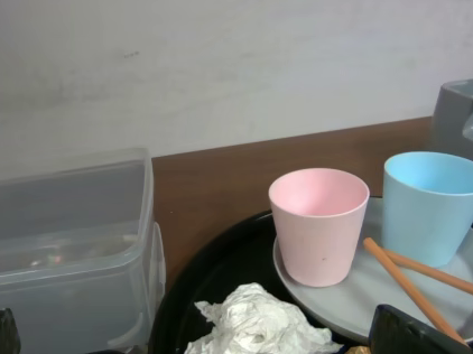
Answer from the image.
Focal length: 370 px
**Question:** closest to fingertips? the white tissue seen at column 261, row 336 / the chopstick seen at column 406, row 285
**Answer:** the white tissue

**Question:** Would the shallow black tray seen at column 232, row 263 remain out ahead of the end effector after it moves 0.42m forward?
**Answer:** nope

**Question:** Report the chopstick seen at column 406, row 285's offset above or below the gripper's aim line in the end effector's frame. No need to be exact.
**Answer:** down by 0.10m

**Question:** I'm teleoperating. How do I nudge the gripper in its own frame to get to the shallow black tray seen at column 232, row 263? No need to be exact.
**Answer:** right by 0.03m, then down by 0.14m, then forward by 0.22m

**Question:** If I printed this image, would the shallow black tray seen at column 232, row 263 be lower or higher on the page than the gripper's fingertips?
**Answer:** higher

